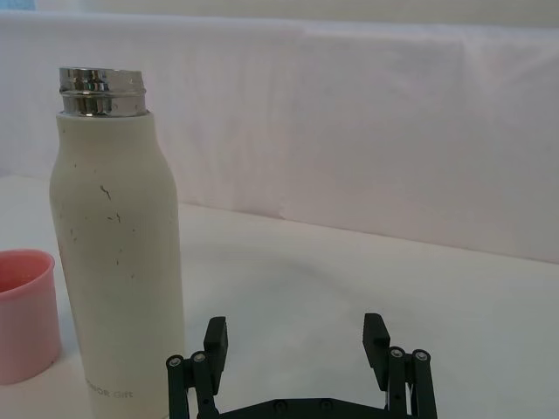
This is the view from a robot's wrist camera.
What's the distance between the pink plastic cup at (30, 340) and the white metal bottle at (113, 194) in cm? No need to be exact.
Approximately 16 centimetres.
